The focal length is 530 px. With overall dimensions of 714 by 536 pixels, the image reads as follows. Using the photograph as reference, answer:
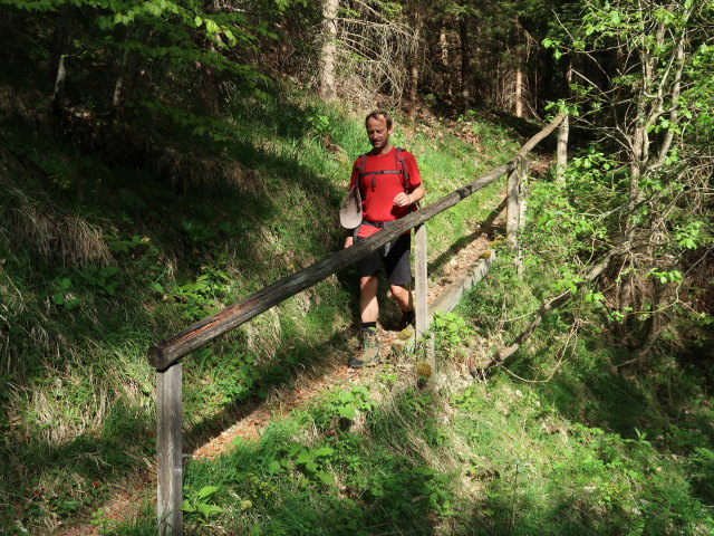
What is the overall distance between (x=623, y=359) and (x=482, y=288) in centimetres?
333

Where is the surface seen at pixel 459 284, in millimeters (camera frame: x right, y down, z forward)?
(1177, 187, 6141)

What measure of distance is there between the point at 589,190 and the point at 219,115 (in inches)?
195

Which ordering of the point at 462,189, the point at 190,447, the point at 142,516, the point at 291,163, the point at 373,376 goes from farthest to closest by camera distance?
the point at 291,163 > the point at 462,189 > the point at 373,376 > the point at 190,447 > the point at 142,516

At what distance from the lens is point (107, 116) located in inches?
205

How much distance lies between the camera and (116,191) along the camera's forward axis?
194 inches

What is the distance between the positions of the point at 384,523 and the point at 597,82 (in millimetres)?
17872

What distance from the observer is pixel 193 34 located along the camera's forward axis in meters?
6.48

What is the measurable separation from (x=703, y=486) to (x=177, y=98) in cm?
765

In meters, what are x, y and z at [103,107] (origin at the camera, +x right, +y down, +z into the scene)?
(-2.59, -1.63, 5.43)

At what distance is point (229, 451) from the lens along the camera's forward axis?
3.48 metres

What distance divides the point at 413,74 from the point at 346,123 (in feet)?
20.7

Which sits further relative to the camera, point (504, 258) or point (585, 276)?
point (504, 258)

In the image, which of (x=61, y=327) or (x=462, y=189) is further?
(x=462, y=189)

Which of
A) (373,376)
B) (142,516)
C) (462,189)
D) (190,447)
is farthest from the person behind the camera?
(462,189)

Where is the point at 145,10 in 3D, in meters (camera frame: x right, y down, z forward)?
(-1.24, -1.51, 3.13)

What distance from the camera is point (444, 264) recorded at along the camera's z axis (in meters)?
7.50

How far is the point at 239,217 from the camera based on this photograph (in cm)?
558

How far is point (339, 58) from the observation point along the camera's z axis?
10141 mm

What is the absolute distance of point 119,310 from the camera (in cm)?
411

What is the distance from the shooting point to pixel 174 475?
2.48m

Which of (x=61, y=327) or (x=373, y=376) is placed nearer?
(x=61, y=327)

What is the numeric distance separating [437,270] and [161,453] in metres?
5.27
